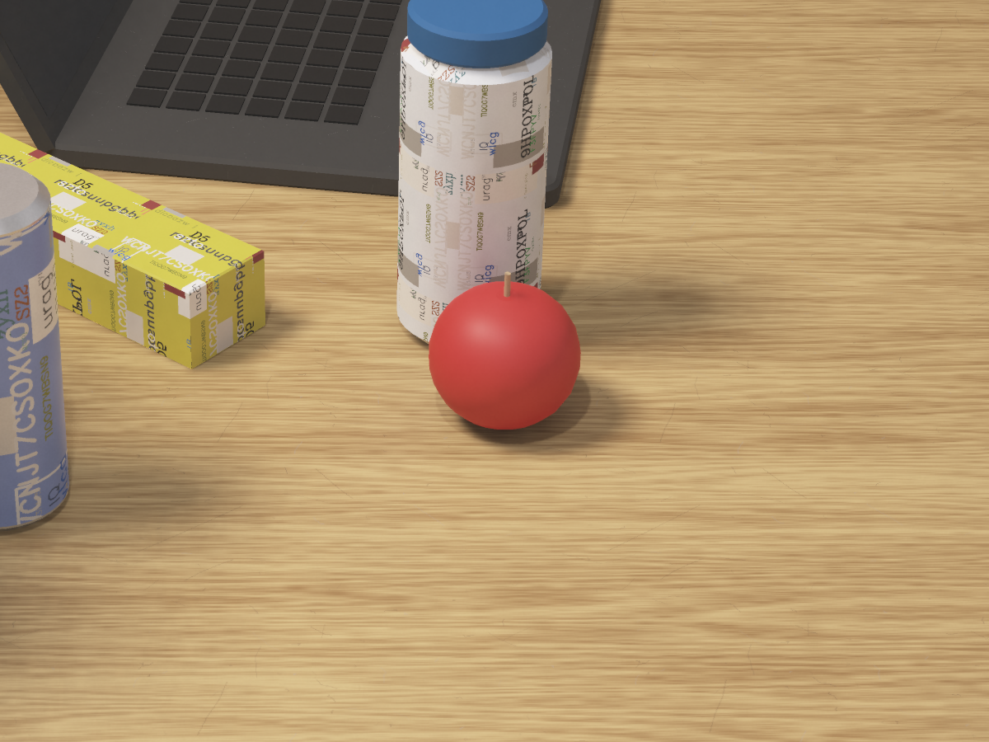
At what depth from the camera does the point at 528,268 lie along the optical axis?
112.0 centimetres

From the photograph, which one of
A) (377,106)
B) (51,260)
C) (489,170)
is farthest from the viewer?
(377,106)

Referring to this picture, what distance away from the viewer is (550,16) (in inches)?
54.45

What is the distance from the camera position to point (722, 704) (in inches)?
37.42

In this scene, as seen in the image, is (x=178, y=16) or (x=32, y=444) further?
(x=178, y=16)

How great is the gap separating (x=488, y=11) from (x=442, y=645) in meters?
0.259

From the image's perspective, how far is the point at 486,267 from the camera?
3.632ft

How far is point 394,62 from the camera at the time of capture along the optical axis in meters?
1.334

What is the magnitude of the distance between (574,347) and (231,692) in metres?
0.213

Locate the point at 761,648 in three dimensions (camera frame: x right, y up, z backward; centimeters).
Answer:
(9.6, -10.0, -97.7)

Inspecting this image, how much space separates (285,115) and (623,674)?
0.418m

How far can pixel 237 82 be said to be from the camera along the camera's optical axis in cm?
130.8

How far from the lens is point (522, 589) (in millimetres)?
1002

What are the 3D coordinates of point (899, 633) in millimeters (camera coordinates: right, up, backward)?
(148, -96, -987)

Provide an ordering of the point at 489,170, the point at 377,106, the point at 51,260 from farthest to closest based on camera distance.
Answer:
the point at 377,106, the point at 489,170, the point at 51,260

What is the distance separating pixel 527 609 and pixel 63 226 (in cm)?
28.4

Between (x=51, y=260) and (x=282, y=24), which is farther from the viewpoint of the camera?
(x=282, y=24)

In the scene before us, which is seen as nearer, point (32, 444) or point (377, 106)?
point (32, 444)

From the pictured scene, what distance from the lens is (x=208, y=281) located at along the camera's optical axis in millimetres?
1106

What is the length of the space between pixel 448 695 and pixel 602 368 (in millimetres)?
222

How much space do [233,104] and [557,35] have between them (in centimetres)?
17.8

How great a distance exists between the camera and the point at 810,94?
52.97 inches

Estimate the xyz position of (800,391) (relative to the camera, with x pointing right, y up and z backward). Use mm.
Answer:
(126, -8, -1120)
